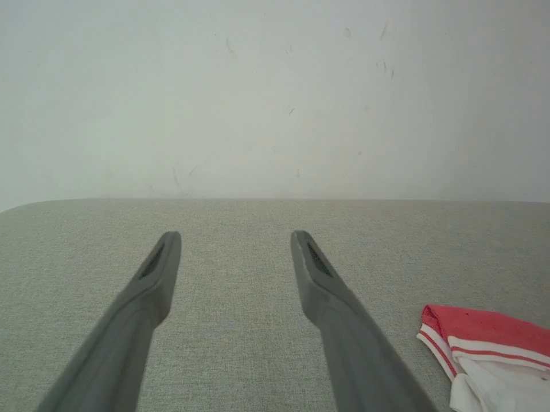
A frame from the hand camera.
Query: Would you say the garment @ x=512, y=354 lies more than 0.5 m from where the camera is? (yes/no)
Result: no
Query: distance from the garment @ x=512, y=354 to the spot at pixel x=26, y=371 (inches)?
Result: 14.8 in
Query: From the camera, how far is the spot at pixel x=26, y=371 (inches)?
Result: 7.9 in
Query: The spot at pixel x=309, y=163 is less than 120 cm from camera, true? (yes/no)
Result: yes
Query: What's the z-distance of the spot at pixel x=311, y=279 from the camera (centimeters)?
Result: 8.3 cm
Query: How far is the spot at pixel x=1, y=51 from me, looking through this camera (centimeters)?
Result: 43.0 cm
